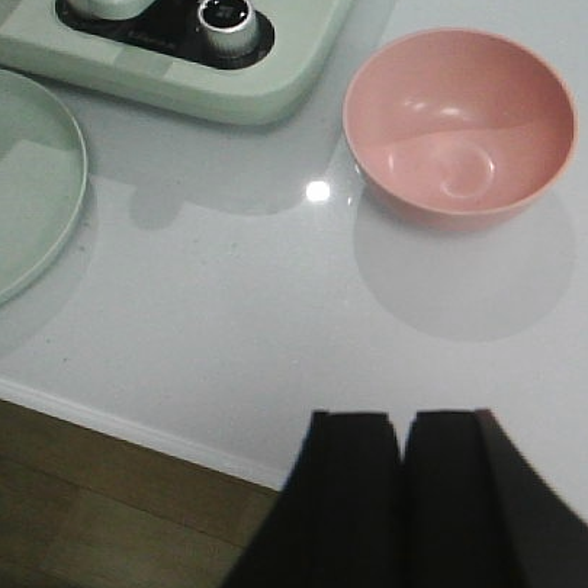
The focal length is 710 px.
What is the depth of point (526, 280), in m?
0.427
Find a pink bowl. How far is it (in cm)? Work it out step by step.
Position in the image: (459, 121)
Edges: (365, 172), (556, 77)
Size in pixels = sqrt((556 - 365)^2 + (172 - 77)^2) = 213 px
True size: about 12.6 cm
Depth = focal length * true size / size in pixels = 710 * 12.6 / 213 = 42.0 cm
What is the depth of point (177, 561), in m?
1.048
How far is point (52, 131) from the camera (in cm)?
45.1
